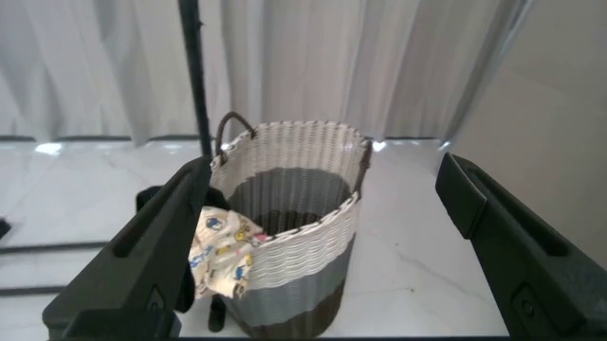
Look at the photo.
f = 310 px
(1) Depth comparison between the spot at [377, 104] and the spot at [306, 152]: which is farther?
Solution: The spot at [377, 104].
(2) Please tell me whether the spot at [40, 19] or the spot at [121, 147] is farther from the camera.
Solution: The spot at [121, 147].
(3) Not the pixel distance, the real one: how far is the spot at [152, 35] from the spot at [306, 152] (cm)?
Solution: 90.1 centimeters.
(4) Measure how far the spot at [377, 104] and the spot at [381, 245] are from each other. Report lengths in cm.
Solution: 77.9 centimeters.
